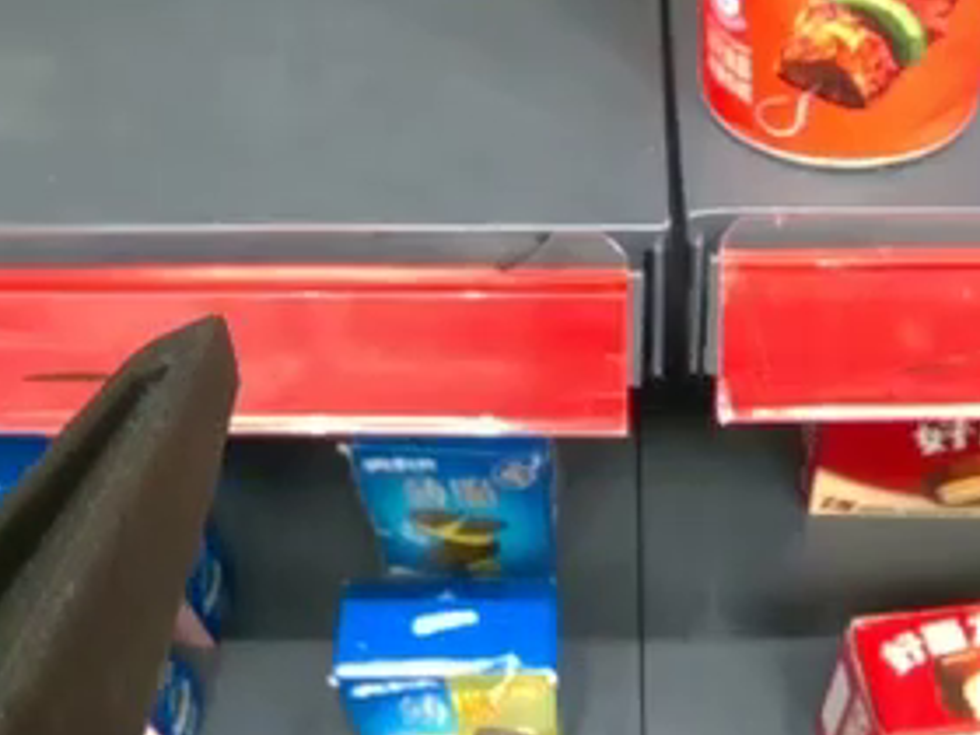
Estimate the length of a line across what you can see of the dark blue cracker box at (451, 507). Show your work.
Real size: about 8.3 cm
Edge pixels: (369, 507), (554, 507)
Size in pixels = 554 - 369 = 185 px
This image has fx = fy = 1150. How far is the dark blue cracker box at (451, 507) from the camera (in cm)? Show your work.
Distance = focal length * real size / size in pixels = 1150 * 8.3 / 185 = 51.6 cm
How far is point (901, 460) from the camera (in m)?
0.597
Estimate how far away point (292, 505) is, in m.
0.638
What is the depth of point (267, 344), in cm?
25.3
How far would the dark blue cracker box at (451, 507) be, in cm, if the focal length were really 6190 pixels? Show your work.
Distance = focal length * real size / size in pixels = 6190 * 8.3 / 185 = 277.7 cm
